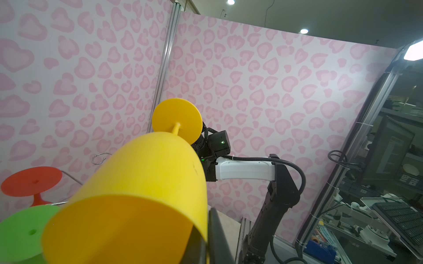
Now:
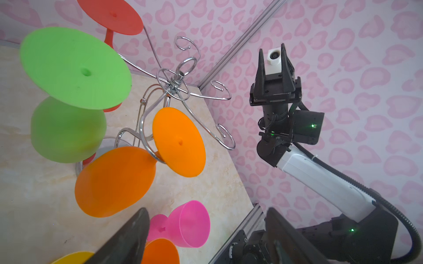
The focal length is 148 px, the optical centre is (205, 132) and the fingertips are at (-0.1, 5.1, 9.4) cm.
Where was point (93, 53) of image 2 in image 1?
[29, 218]
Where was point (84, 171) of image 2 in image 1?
out of view
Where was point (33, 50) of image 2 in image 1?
out of view
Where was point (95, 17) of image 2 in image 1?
[21, 194]
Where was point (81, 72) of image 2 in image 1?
[29, 233]
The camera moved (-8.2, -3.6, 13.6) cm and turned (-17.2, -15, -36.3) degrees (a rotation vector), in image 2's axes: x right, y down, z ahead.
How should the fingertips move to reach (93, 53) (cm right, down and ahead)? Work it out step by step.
In image 1: (29, 218)
Lens distortion: small, but non-square pixels can throw off triangulation
Estimated depth ≈ 14.3 cm
Right of the camera ≈ -10.9 cm
Down from the camera ≈ -7.2 cm
From the fingertips = (right, down, depth) - fingertips = (-10.9, -7.2, 14.3) - (-0.1, 5.1, 9.4) = (-10.8, -12.3, 4.9) cm
Between the fingers? no
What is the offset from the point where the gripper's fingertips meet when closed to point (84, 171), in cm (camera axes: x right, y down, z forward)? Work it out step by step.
In image 1: out of view, so can't triangulate
Estimated depth ≈ 20.1 cm
Right of the camera ≈ -16.5 cm
Down from the camera ≈ 5.0 cm
From the fingertips = (right, down, depth) - fingertips = (-16.5, 5.0, 20.1) - (-0.1, 5.1, 9.4) = (-16.4, -0.1, 10.7) cm
Between the fingers? no
